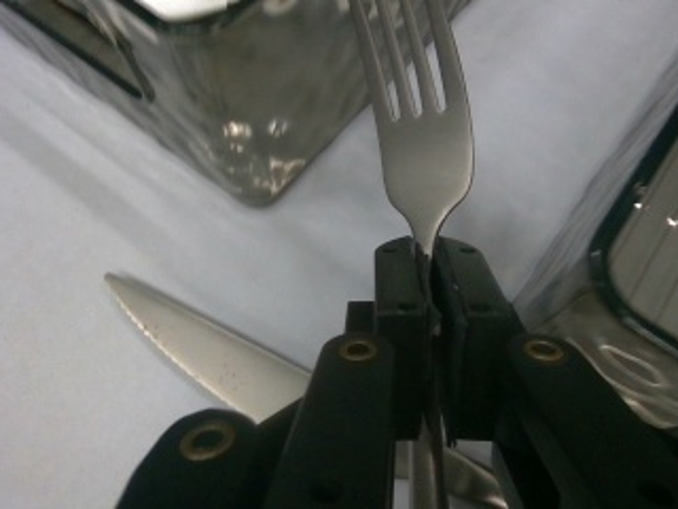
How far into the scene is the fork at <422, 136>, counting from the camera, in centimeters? 10.2
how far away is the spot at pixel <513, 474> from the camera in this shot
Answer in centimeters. 6.6
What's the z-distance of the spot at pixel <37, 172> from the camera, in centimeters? 17.2
